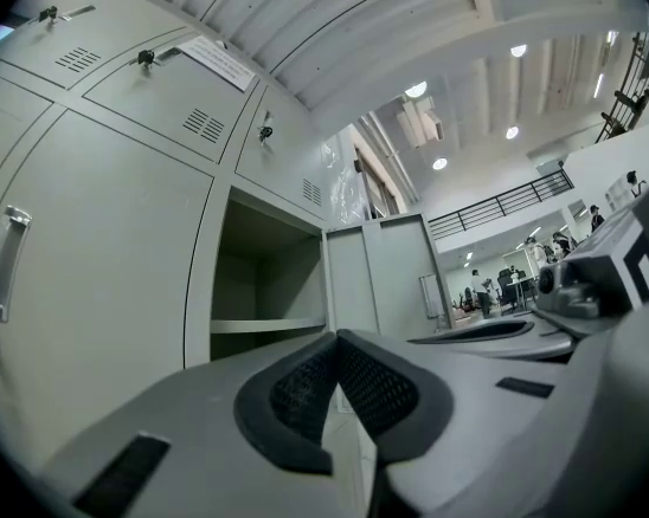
Please estimate how far point (x=237, y=284) lies from the locker at (x=262, y=296).
102 mm

What's the z-distance of point (x=462, y=180) from the camera?
4255 mm

whats closer to the camera the locker at (x=262, y=296) or point (x=226, y=114)
Point (x=226, y=114)

How far back from the lens is point (x=467, y=169)?
4132 mm

